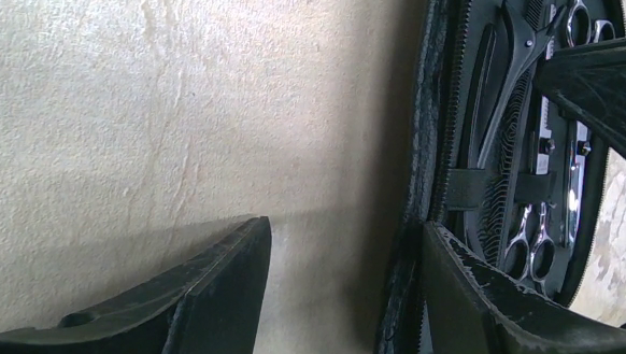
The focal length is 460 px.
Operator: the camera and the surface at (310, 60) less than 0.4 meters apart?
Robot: yes
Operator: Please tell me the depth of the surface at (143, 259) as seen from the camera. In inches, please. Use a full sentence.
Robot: Looking through the camera, the surface at (143, 259) is about 5.4 inches away.
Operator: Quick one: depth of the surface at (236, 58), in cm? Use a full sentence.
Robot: Relative to the camera, the surface at (236, 58) sits at a depth of 14.0 centimeters.
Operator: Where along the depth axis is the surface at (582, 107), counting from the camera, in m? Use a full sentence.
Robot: The z-distance from the camera to the surface at (582, 107) is 0.167 meters.
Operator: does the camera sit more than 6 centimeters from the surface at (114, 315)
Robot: yes
